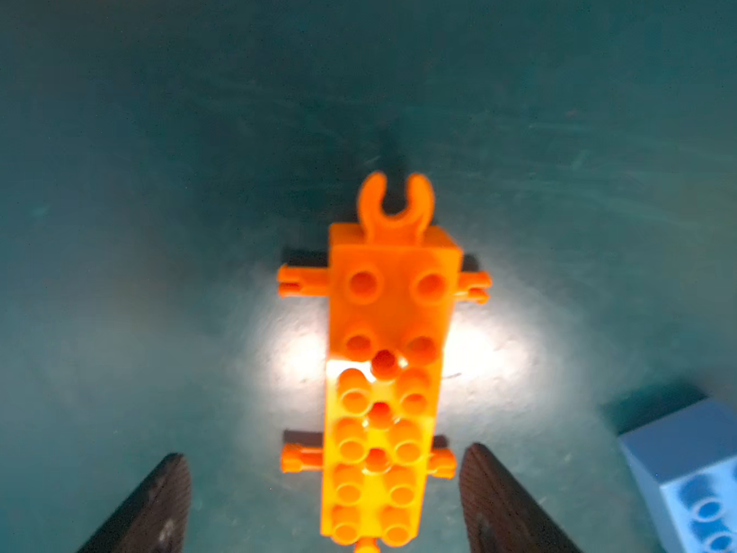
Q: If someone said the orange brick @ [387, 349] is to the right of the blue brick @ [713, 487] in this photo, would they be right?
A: no
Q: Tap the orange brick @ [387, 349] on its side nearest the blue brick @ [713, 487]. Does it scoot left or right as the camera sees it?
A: left
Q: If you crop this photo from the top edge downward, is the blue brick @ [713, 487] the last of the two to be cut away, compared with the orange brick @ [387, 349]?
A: yes
